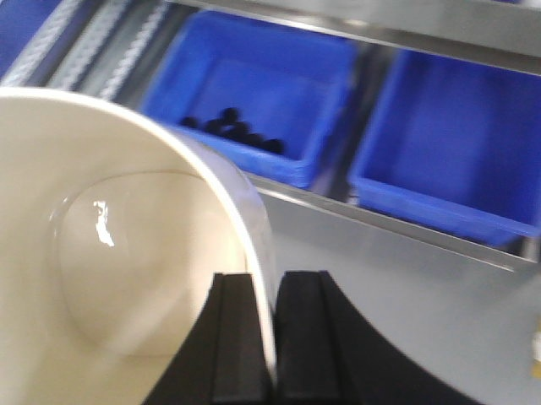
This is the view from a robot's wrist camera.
closer: the white bin located at (111,254) or the spot at pixel (489,100) = the white bin located at (111,254)
estimated depth of the spot at pixel (362,273) = 0.981 m
Euclidean the spot at pixel (101,237)–the white bin located at (111,254) = 0.008 m
the spot at pixel (183,182) depth (from camera) = 0.175 m
the spot at pixel (55,128) z-depth = 0.122 m
the spot at pixel (101,237) range from camera = 0.180 m
